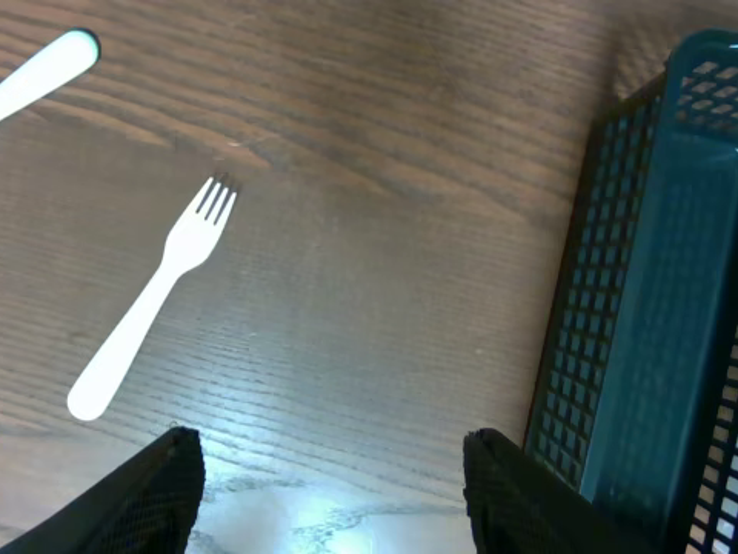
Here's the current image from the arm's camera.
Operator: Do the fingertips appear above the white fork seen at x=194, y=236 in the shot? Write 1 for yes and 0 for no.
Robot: 0.
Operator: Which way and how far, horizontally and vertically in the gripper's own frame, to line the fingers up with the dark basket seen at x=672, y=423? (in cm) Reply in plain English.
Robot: The in-plane displacement from the gripper axis to the dark basket seen at x=672, y=423 amounts to 21.8 cm right and 14.6 cm down.
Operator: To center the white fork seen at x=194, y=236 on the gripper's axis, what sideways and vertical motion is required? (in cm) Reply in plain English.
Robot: In the end effector's frame, pointing the fingers straight at the white fork seen at x=194, y=236 calls for a shift of 7.7 cm left and 3.5 cm down.
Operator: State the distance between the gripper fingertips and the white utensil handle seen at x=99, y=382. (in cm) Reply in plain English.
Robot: Close to 24.2 cm.
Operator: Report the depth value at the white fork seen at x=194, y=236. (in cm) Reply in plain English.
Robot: It's 29.4 cm away.
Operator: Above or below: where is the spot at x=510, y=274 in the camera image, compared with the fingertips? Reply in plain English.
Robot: In the camera image, the spot at x=510, y=274 is above the fingertips.
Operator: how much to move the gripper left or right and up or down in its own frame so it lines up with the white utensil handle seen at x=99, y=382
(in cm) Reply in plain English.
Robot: The gripper should go 13.4 cm left and 11.3 cm down.
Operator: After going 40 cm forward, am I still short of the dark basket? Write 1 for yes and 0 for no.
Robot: 0
